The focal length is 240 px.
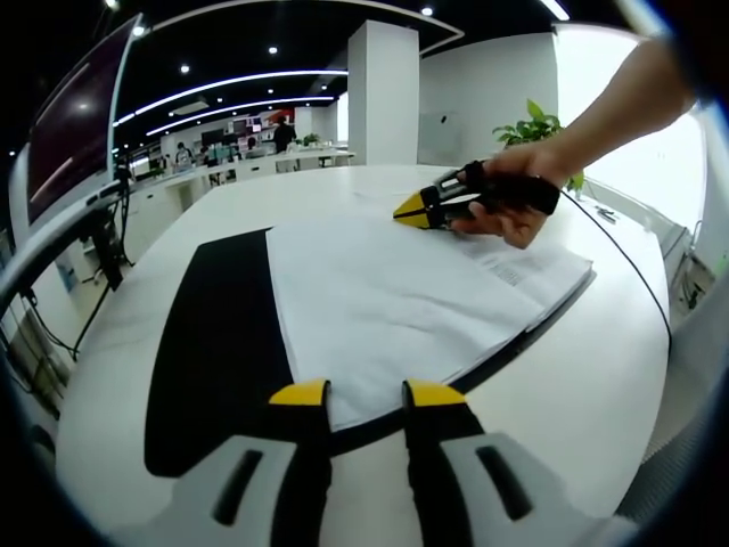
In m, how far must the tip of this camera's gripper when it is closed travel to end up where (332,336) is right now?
0.051

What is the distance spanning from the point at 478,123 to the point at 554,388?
3226 mm

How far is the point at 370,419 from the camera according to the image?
4.17 inches

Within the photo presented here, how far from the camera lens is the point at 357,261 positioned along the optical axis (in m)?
0.238

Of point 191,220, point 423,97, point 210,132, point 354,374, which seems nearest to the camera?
point 354,374

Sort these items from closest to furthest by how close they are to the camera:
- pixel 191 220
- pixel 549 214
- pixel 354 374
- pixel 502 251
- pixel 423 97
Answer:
pixel 354 374, pixel 549 214, pixel 502 251, pixel 191 220, pixel 423 97

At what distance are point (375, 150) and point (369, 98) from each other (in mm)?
667

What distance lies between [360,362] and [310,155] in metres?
2.525

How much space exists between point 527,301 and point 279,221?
1.160ft

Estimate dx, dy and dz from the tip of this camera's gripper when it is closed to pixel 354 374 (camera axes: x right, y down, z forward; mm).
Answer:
(-11, -1, 14)

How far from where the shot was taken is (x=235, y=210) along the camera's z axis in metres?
0.447

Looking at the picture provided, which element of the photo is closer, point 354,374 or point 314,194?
point 354,374

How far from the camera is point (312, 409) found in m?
0.084

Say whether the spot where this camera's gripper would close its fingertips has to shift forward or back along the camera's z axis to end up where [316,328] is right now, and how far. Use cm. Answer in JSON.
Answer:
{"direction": "forward", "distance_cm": 4.6}

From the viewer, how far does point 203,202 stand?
1.884ft

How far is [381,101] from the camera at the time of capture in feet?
7.515

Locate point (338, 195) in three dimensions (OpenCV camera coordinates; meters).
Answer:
(-0.061, -0.168, 0.496)

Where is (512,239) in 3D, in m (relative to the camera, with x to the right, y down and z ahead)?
(0.150, -0.035, 0.215)

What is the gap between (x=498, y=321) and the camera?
15.6cm

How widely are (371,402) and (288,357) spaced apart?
0.061 m

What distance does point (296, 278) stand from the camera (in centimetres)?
21.6

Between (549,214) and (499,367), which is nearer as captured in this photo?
(499,367)

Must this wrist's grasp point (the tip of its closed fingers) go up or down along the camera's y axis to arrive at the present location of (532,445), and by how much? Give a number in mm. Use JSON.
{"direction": "down", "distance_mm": 34}

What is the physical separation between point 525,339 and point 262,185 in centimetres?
77.9

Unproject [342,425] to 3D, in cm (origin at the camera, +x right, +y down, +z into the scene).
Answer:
(-1.2, 7.6, 10.2)

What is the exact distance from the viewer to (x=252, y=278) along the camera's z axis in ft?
0.718
